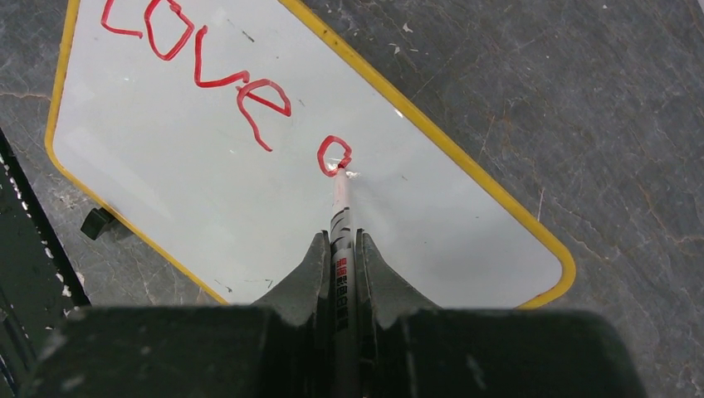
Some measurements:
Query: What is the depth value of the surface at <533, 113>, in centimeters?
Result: 36.6 cm.
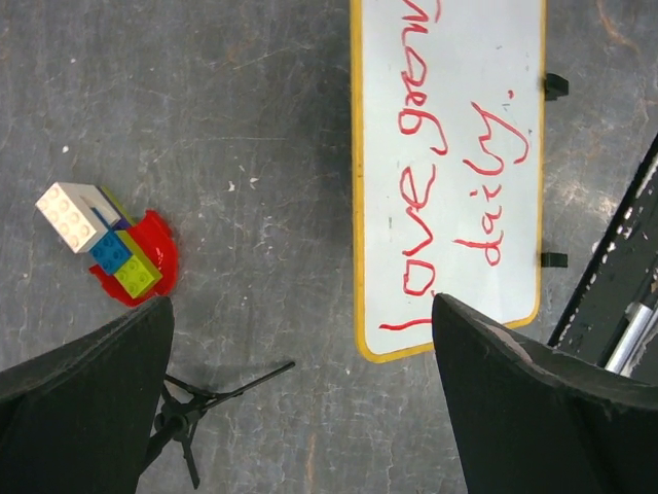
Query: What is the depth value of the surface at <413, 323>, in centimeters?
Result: 32.1 cm.
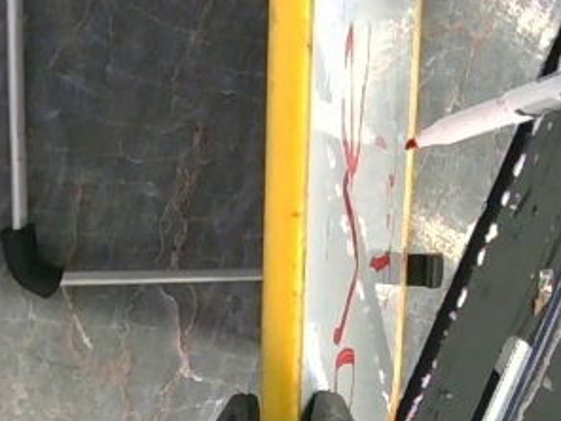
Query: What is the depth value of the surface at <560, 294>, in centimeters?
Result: 40.5 cm.
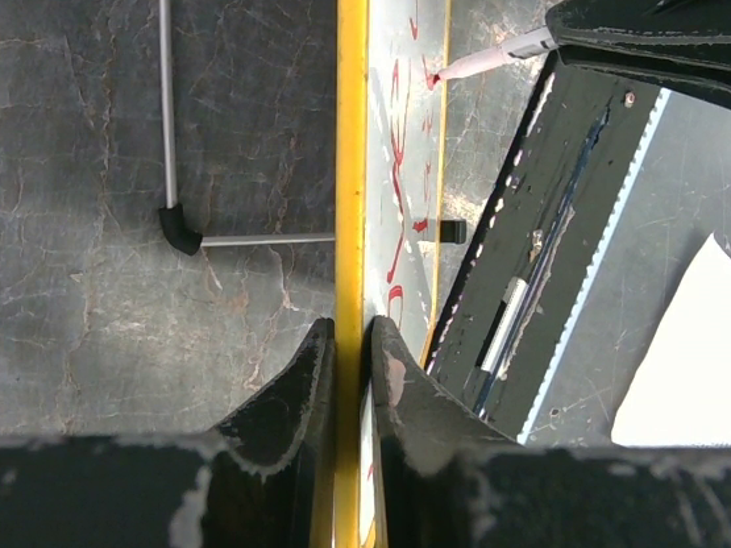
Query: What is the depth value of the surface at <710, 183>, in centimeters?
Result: 50.8 cm.
